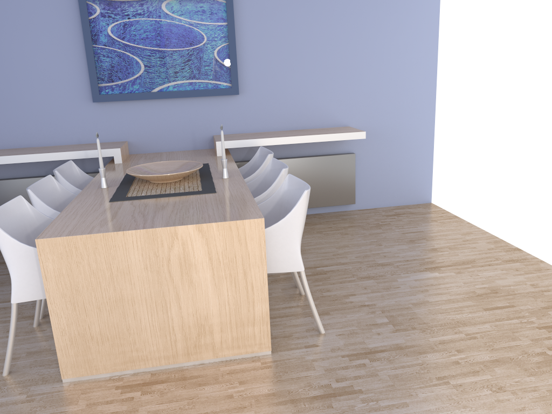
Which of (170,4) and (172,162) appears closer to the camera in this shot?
(172,162)

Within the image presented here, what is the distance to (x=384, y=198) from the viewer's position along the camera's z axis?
4.84 m

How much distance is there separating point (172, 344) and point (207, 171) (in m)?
1.38

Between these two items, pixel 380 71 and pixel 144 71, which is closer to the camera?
pixel 144 71

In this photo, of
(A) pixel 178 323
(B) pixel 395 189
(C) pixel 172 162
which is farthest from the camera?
(B) pixel 395 189

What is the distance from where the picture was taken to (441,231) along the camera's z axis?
4074mm

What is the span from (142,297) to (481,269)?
2299mm

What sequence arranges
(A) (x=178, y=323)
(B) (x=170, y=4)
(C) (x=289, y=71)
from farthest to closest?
1. (C) (x=289, y=71)
2. (B) (x=170, y=4)
3. (A) (x=178, y=323)

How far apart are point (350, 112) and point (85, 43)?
241 centimetres

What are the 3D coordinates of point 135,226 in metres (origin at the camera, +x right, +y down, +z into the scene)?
(-0.64, 0.09, 2.18)

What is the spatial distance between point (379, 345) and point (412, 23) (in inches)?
126

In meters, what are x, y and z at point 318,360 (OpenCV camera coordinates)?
(0.21, 0.75, 2.34)

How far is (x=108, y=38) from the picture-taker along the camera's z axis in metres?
3.97

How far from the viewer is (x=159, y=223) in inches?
86.7

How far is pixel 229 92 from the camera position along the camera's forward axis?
4.25 m

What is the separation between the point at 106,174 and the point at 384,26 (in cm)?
281

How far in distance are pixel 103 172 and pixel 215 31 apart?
1804mm

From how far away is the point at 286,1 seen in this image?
4.20m

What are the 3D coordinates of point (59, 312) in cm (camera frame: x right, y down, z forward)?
(-98, 48, 217)

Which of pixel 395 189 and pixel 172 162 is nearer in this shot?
pixel 172 162

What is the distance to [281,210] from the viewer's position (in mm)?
2842

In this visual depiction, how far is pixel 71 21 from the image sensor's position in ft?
13.0

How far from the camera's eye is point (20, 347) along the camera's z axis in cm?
258
